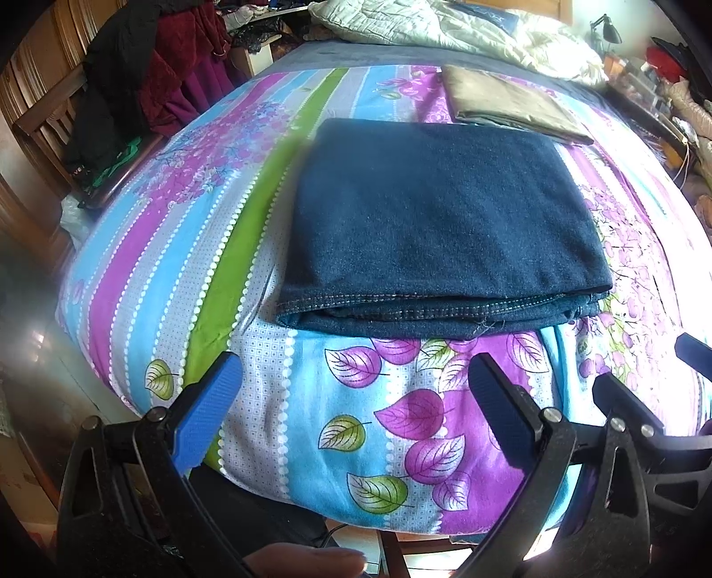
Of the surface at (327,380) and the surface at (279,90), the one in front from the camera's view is the surface at (327,380).
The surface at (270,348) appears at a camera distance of 203 millimeters.
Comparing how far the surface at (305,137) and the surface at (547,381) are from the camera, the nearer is the surface at (547,381).
